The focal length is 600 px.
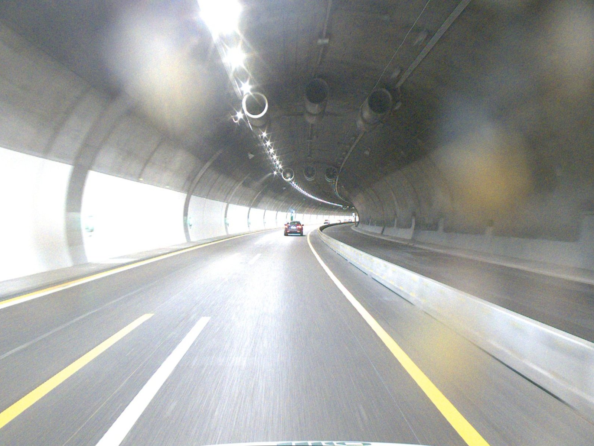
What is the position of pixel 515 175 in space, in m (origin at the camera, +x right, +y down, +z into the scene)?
(9.36, -1.95, 25.68)

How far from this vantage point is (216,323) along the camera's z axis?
877cm

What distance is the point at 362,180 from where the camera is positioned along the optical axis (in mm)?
71638

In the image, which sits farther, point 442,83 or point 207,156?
point 207,156

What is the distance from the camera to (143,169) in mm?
26488

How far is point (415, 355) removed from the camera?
22.2 ft

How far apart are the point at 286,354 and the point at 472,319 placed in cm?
275

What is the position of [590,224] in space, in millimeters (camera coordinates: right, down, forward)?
(9636, 40, 19756)

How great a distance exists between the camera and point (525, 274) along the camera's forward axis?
17.4 meters

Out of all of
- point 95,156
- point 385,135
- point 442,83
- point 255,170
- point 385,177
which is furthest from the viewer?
point 255,170

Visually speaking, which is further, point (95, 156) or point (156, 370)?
point (95, 156)

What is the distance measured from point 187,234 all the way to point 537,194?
2291 cm

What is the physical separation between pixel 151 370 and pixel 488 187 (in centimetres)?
2613

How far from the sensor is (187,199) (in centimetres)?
3912

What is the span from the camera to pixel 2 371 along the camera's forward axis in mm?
5960

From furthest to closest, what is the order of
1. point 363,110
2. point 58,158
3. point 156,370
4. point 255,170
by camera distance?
point 255,170, point 363,110, point 58,158, point 156,370

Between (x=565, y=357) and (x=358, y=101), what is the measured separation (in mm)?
29561

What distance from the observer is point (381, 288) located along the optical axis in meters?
13.7

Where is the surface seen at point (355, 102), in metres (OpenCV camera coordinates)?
(3.30, -6.56, 34.10)

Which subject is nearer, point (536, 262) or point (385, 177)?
point (536, 262)

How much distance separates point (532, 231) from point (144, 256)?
15.5 m

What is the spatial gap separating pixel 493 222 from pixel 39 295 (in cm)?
2348

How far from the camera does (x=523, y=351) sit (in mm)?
6243
